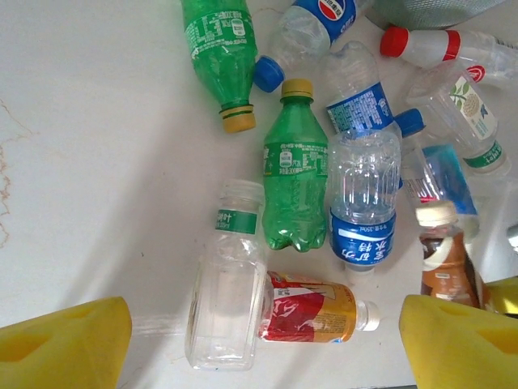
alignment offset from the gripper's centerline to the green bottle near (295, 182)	3 centimetres to the right, 4 centimetres down
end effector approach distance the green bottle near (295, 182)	19 centimetres
